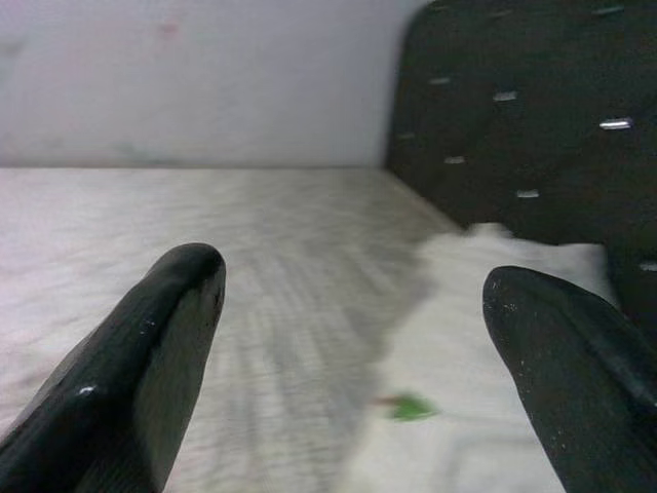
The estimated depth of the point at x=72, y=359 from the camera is 2.5 inches.
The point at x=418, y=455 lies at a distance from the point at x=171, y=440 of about 14.3 inches.
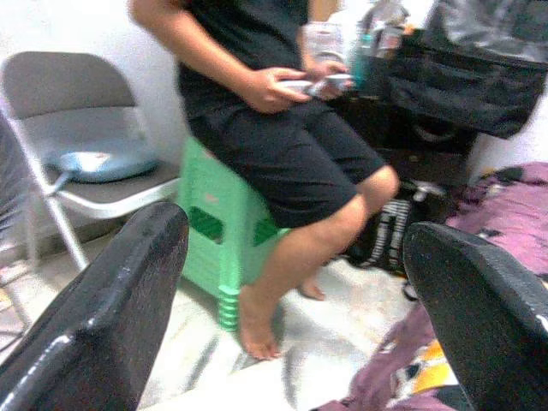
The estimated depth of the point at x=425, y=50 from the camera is 41.0 inches.
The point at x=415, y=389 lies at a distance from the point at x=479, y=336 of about 21.9 inches.
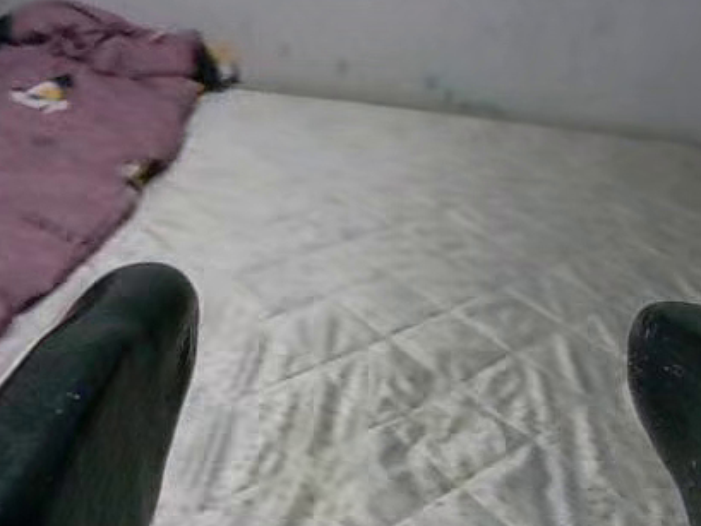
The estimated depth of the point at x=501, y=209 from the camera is 40.0 inches.
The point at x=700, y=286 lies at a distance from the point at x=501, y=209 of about 11.3 inches.
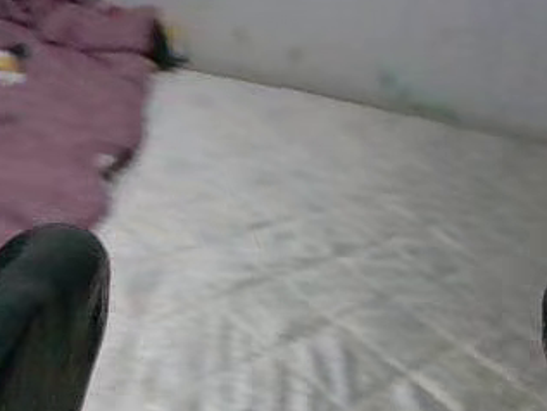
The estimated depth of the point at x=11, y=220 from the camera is 29.5 inches.
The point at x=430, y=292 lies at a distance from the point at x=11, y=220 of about 18.7 inches.
